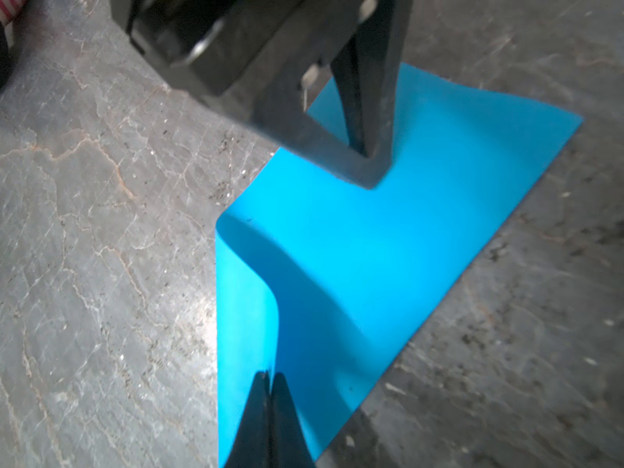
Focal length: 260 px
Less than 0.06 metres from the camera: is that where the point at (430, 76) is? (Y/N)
N
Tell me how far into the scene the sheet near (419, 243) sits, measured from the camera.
Approximately 11.4 centimetres.
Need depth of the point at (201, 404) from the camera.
Maybe 11.8 centimetres.
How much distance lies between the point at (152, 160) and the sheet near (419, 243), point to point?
Looks like 16.1 centimetres.
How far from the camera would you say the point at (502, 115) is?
Roughly 12.0 centimetres from the viewpoint.
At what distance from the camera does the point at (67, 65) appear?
About 20.4 centimetres from the camera.
